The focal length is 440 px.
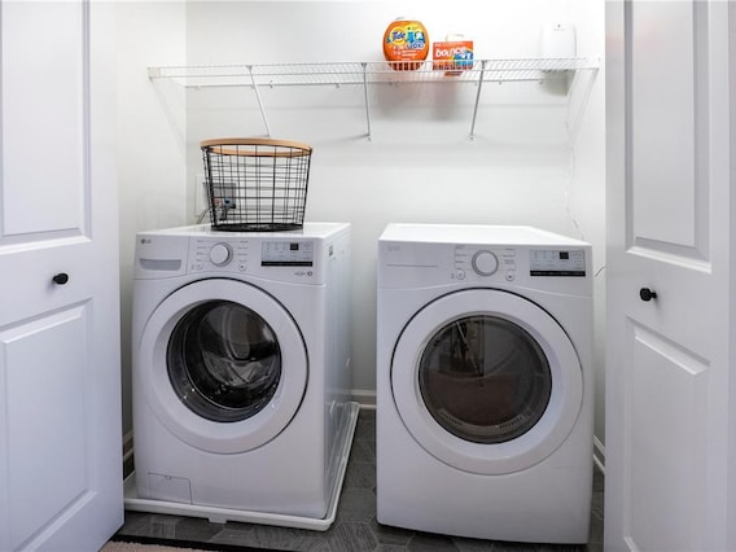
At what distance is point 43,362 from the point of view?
1.06 meters

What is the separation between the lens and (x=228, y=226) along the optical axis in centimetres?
156

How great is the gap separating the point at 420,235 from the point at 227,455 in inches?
36.3

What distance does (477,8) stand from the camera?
198 cm

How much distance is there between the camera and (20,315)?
3.25 ft

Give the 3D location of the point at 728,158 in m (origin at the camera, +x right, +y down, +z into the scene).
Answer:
(0.56, -0.18, 0.65)

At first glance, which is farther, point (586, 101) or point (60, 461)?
point (586, 101)

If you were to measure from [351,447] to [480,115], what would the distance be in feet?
5.19

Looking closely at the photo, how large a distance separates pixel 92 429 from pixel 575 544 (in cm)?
140

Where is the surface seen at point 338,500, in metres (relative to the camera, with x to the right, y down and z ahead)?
(-0.10, 0.76, 1.47)

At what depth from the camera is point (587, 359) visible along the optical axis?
1.19 meters

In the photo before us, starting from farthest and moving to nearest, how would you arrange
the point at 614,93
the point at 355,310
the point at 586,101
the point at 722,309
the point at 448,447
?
the point at 355,310 → the point at 586,101 → the point at 448,447 → the point at 614,93 → the point at 722,309

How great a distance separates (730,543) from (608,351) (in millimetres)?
469

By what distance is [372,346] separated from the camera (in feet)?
6.97

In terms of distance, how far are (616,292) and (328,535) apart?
108cm

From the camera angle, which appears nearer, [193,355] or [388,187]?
[193,355]

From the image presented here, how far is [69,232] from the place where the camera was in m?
1.14

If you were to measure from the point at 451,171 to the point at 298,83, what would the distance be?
0.83 meters

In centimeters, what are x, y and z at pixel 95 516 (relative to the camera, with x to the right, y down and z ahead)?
(-75, 67, 124)

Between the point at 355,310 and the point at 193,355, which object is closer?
the point at 193,355

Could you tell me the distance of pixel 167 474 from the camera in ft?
4.58

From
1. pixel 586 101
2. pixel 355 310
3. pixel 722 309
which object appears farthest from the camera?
pixel 355 310

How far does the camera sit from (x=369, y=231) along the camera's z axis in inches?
82.9
